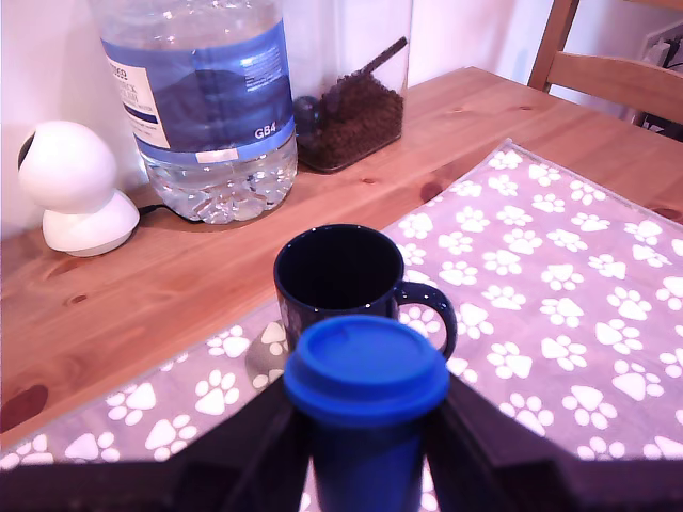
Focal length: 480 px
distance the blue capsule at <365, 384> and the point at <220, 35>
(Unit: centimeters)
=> 35.6 centimeters.
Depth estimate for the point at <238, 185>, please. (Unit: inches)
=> 17.9 inches.
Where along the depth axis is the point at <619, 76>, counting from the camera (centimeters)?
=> 71.2 centimeters.
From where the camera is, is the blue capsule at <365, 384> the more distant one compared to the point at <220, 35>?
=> No.
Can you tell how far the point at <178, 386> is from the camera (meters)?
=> 0.342 meters.
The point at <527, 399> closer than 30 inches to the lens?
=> Yes.
